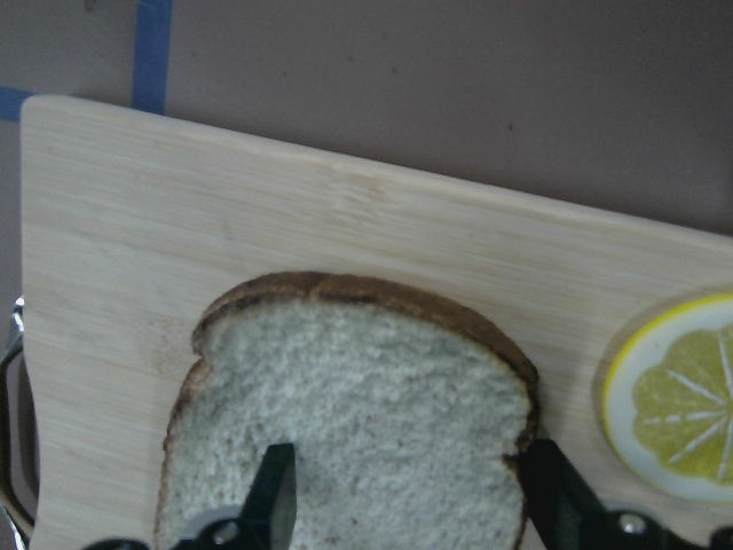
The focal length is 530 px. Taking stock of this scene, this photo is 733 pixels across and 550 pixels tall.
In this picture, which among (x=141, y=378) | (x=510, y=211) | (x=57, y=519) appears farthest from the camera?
(x=57, y=519)

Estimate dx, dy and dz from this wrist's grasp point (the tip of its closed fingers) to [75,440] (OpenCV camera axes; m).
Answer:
(-0.107, -0.005, 0.011)

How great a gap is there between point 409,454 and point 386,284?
44 mm

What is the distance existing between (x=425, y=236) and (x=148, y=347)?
0.289ft

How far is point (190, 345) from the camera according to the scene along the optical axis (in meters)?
0.153

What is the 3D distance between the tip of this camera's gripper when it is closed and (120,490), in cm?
9.6

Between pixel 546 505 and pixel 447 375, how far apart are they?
1.77 inches

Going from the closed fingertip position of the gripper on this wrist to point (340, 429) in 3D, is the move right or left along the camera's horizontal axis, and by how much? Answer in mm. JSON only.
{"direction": "left", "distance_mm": 19}

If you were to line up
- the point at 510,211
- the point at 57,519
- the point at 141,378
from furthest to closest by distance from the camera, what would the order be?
the point at 57,519, the point at 141,378, the point at 510,211

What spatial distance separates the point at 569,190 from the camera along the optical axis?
0.452ft

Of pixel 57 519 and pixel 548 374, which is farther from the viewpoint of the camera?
pixel 57 519

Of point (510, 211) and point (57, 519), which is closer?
point (510, 211)

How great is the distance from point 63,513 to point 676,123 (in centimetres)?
22.4

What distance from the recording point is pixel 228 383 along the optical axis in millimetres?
138

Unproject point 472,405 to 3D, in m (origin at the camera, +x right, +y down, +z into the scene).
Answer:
(0.024, 0.032, 0.128)

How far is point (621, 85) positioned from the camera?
0.422 feet

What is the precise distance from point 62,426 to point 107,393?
2.3 centimetres

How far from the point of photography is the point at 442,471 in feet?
0.441

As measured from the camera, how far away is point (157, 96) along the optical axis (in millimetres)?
148

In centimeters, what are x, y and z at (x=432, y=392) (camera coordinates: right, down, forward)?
(1.4, 2.9, 12.9)

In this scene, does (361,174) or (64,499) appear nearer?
(361,174)

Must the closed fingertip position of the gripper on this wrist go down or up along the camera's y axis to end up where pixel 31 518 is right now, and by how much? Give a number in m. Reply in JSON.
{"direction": "down", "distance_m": 0.035}

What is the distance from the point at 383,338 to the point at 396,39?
7.5cm

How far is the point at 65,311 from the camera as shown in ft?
0.515

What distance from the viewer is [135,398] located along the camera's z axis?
0.162 metres

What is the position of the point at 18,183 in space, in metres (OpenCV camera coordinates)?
(-0.110, -0.027, 0.163)

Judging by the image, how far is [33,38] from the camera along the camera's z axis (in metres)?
0.149
